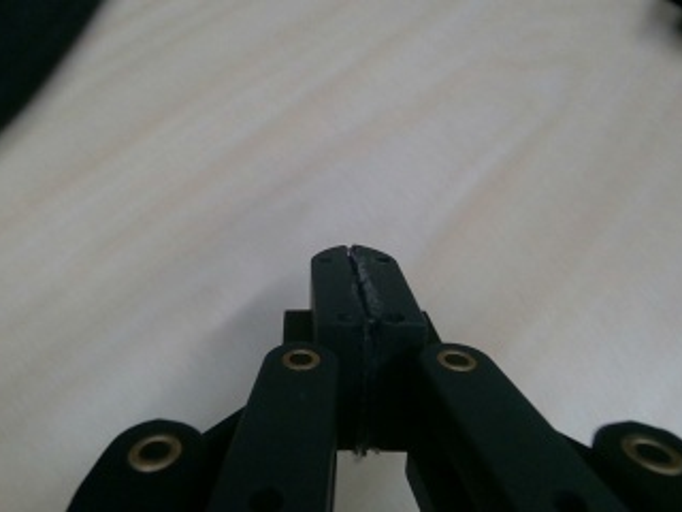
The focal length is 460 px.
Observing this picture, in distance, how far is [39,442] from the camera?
0.365 ft

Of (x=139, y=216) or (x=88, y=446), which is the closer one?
(x=88, y=446)

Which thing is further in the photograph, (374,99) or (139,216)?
(374,99)

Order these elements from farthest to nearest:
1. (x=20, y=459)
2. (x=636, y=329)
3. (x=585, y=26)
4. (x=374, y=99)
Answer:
(x=585, y=26), (x=374, y=99), (x=636, y=329), (x=20, y=459)

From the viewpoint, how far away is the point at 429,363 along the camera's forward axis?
0.072 meters

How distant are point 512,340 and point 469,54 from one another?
0.109m

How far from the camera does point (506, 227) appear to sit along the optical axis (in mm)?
145

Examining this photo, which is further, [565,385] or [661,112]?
[661,112]

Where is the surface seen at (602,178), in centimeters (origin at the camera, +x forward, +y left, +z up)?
(15.4, -8.3, 2.5)

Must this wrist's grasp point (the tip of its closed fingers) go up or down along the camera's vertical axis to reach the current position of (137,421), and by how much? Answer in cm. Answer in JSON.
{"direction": "down", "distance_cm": 3.5}

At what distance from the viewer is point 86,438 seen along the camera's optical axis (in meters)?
0.112

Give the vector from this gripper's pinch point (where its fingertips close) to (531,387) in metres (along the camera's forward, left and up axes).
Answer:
(0.010, -0.048, -0.027)

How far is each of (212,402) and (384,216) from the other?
7.3cm

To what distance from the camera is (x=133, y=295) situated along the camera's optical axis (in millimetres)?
129

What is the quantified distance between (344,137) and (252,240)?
0.158 feet

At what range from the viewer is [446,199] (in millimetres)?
148

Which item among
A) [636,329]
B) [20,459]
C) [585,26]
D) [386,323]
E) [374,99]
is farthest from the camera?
[585,26]

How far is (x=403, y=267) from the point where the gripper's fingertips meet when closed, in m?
0.028

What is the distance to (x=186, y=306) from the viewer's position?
5.05 inches

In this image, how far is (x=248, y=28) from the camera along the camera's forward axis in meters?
0.178

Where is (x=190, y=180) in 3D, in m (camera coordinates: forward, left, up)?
(0.146, 0.049, 0.024)

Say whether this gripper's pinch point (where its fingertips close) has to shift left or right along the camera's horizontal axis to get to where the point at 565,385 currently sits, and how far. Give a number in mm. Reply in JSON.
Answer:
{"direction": "right", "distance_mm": 57}

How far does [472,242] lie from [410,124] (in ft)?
0.155

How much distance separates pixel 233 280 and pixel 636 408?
0.367 feet

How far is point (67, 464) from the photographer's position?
0.110 meters

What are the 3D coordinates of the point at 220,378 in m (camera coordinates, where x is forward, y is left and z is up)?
(0.120, 0.032, -0.032)

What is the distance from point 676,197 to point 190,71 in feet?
0.554
